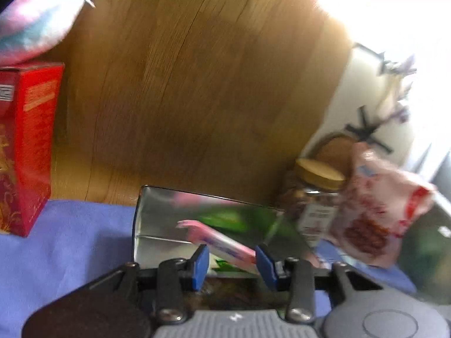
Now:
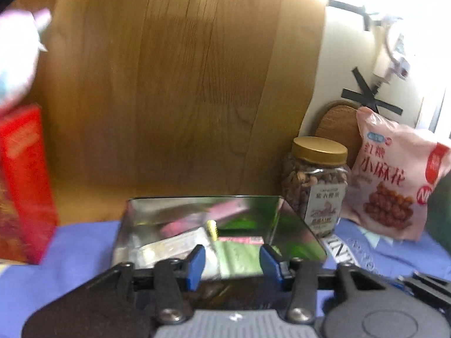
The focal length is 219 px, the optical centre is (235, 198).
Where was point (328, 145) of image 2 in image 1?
[327, 170]
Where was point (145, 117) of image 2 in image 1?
[168, 107]
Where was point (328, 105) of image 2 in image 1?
[331, 134]
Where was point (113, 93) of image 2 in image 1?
[143, 74]
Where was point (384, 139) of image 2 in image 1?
[373, 174]
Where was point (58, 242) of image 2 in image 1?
[49, 216]
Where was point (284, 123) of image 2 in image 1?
[291, 143]
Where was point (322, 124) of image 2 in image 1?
[322, 151]
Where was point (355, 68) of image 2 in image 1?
[363, 106]
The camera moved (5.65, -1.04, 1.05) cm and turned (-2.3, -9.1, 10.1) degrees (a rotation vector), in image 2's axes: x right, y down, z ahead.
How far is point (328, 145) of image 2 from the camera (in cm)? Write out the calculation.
In image 1: (327, 170)
Lens distortion: too large to triangulate
Depth by eye: about 31.7 cm
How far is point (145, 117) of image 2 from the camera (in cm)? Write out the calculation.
In image 1: (168, 107)
Lens distortion: too large to triangulate
Depth by eye: about 27.6 cm
